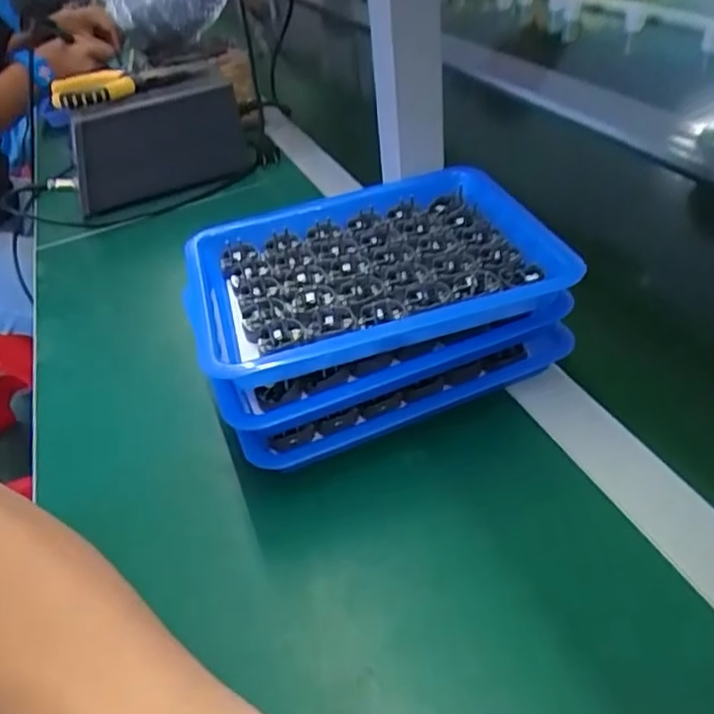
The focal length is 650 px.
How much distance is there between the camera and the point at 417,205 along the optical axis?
46.1 centimetres

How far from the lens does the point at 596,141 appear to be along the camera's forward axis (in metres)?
1.56

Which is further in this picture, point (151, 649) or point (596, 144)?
point (596, 144)

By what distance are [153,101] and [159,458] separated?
448 mm

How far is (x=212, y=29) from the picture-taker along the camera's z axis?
1.01 m

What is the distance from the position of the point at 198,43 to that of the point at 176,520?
0.91m

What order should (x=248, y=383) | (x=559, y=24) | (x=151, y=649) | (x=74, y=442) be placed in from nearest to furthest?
(x=151, y=649)
(x=248, y=383)
(x=74, y=442)
(x=559, y=24)

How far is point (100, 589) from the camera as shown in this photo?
251 millimetres

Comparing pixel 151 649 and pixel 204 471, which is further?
pixel 204 471

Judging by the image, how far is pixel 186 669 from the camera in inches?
8.82

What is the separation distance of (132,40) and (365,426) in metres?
1.01

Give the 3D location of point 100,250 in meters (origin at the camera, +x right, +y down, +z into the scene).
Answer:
(-0.273, -0.114, 0.690)

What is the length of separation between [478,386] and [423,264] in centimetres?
8.3

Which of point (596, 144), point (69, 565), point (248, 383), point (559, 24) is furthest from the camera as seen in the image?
point (596, 144)

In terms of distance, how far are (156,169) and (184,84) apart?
0.322 feet

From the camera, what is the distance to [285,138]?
0.93 metres

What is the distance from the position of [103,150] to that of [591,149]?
4.101 feet

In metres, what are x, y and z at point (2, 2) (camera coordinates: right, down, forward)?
(-1.001, -1.001, 1.824)

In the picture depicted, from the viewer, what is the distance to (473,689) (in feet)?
0.92

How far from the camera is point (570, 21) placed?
1.31 m

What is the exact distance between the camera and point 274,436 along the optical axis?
1.212 feet

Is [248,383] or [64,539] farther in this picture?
[248,383]

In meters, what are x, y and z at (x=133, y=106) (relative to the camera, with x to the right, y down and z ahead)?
(-0.244, -0.273, 0.705)
